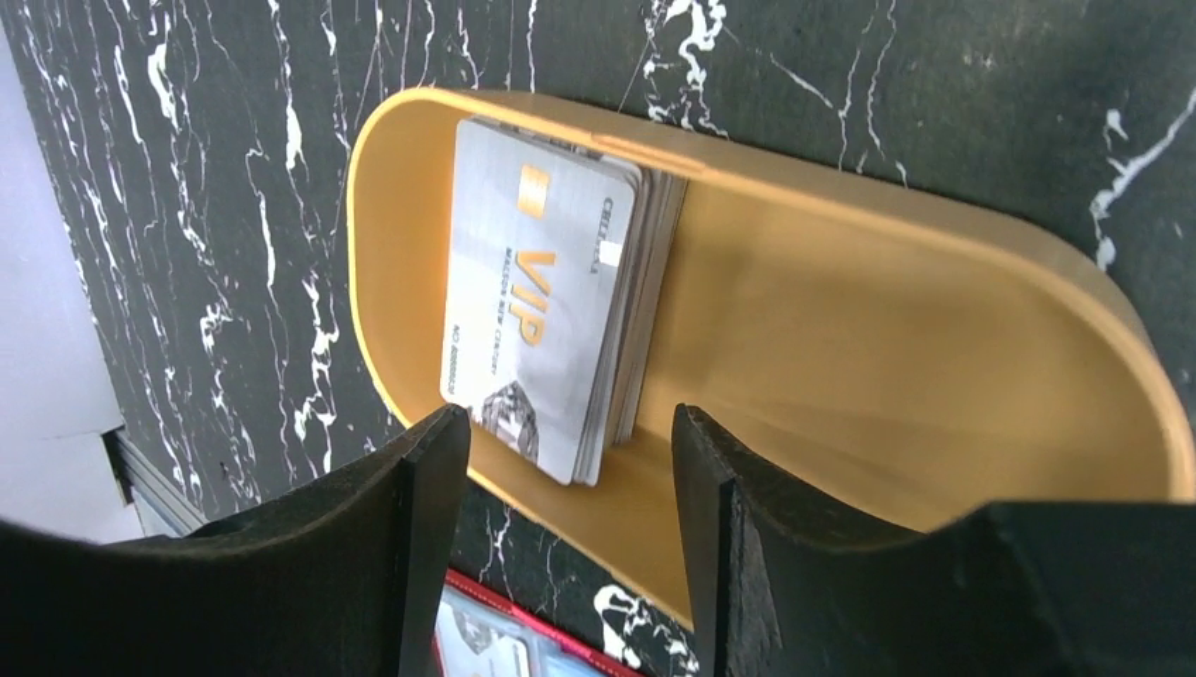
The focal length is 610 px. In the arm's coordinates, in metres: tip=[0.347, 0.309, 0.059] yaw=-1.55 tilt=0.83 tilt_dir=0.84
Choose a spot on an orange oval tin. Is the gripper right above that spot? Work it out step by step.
Orange oval tin: at (875, 354)
Where the gripper would land: (591, 403)
Offset right in the picture: about 0.059 m
Offset up in the picture: about 0.019 m
Picture right, in the arm's axes = (cos(yaw), sin(yaw)) = (cos(-1.55), sin(-1.55)) = (0.021, -1.000)
Picture up, in the arm's axes = (-sin(yaw), cos(yaw)) = (1.000, 0.021)
Move = offset right * picture right + offset up * picture up = 0.059 * (0.021, -1.000) + 0.019 * (1.000, 0.021) = (0.020, -0.059) m
Target = tip + move = (0.347, 0.309) + (0.020, -0.059) = (0.367, 0.250) m
Distance to move = sqrt(0.020^2 + (-0.059)^2) = 0.062 m
Lined up (within 0.02 m)? 0.062 >= 0.02, so no
